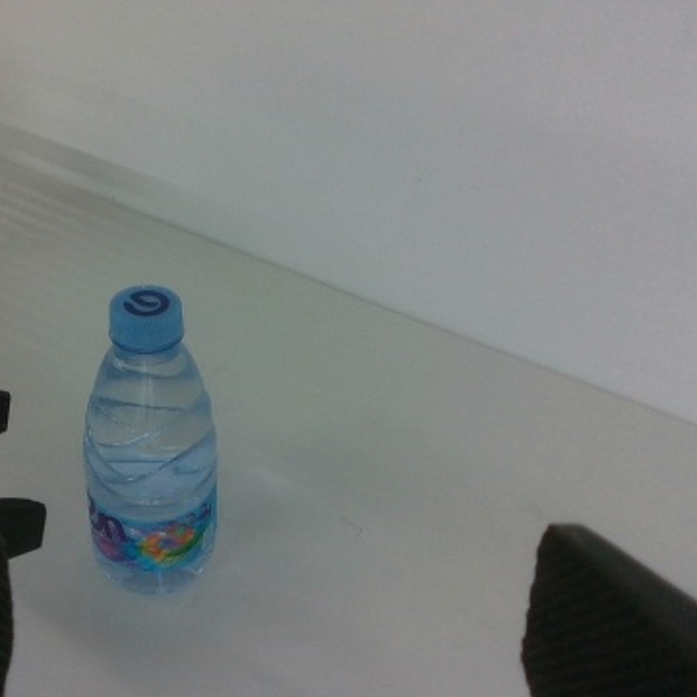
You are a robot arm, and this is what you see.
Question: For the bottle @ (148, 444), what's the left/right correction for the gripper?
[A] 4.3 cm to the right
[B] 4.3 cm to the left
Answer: B

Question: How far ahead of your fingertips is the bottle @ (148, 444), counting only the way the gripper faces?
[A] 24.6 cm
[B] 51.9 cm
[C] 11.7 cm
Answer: A

